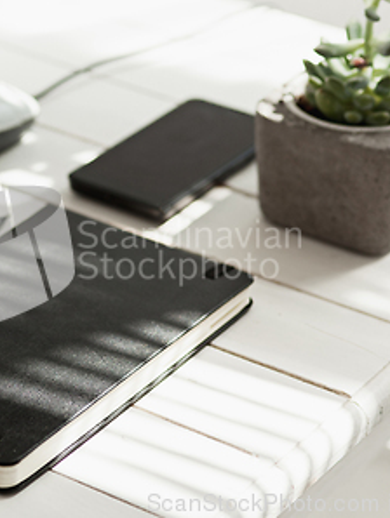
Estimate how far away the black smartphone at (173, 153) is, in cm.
141.4
